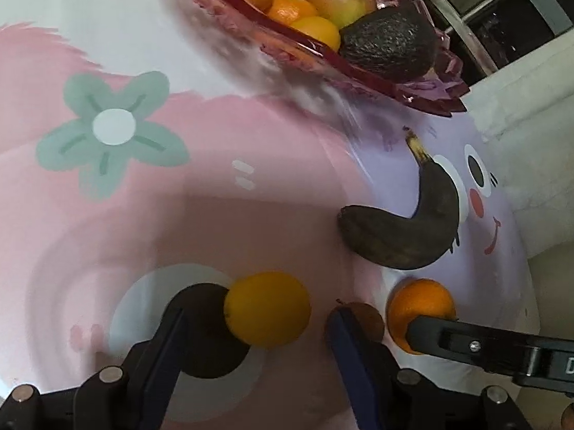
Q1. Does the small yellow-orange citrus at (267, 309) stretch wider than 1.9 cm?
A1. yes

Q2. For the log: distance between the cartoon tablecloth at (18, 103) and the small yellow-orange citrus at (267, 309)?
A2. The straight-line distance between the cartoon tablecloth at (18, 103) and the small yellow-orange citrus at (267, 309) is 15.2 cm.

